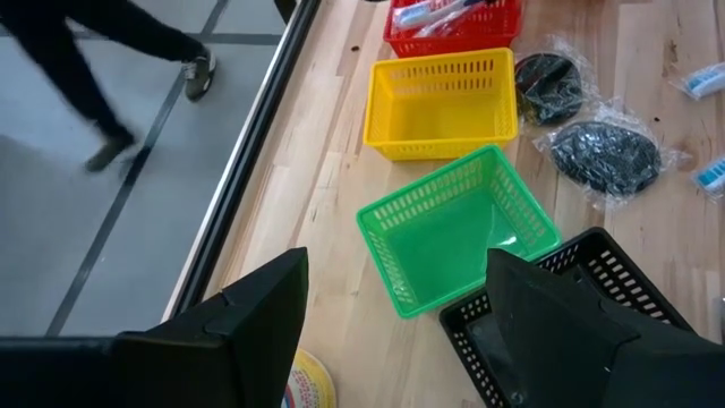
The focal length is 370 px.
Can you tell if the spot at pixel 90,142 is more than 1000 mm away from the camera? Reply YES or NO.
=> YES.
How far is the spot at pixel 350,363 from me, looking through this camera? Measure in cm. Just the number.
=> 36.0
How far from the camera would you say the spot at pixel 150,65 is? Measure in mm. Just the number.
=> 2033
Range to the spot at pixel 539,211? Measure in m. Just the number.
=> 0.311
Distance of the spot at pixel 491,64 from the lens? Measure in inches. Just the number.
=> 15.7
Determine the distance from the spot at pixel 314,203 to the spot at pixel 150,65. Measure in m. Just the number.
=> 2.115
